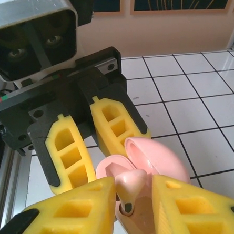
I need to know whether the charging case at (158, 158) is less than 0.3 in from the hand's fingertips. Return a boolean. False
